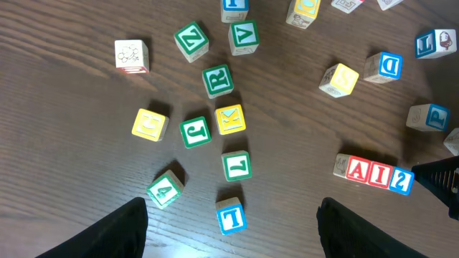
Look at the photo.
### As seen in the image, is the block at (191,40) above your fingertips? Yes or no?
Yes.

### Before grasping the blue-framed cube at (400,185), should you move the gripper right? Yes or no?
yes

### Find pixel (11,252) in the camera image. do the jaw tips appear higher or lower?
In the camera image, the jaw tips appear higher than pixel (11,252).

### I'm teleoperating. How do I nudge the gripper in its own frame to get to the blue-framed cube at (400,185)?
Shift 214 mm to the right, 120 mm down and 159 mm forward.

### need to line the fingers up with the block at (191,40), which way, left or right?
My answer: left.

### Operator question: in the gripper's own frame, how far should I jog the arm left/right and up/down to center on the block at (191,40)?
To line the gripper up with the block at (191,40) in its own frame, it should move 44 mm to the left and 46 mm up.

